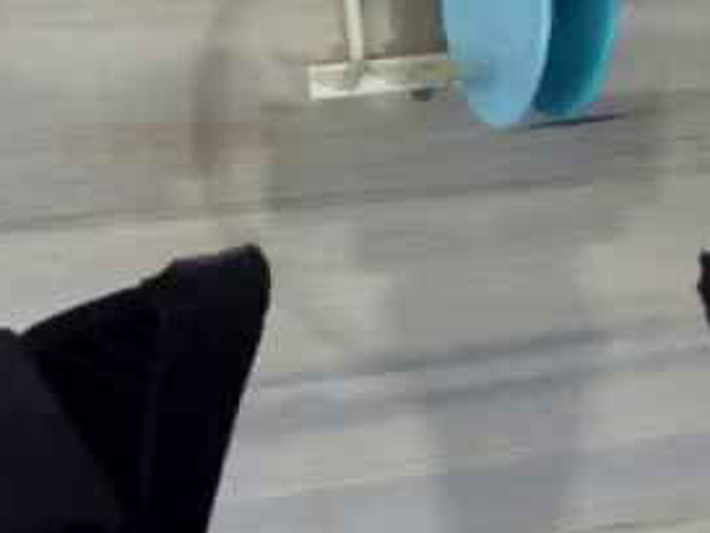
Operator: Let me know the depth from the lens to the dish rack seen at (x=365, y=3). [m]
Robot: Somewhere near 0.442 m.
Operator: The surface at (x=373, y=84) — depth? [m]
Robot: The depth is 0.438 m.
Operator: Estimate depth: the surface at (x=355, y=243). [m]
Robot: Close to 0.470 m.
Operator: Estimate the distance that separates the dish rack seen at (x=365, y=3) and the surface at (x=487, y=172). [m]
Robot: It comes to 0.102 m.
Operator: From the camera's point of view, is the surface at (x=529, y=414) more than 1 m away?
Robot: No.
